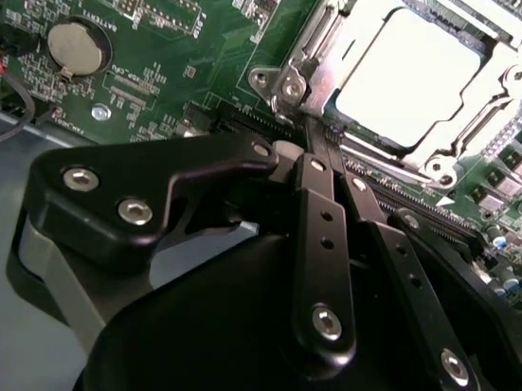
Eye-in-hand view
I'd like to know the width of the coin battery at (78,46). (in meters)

0.023

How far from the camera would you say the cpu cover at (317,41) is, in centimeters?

13.4

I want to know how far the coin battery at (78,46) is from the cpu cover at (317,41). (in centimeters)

8.9

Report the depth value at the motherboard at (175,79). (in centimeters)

15.0

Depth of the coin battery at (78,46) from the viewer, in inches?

5.4

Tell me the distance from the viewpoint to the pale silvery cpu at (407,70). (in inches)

5.3

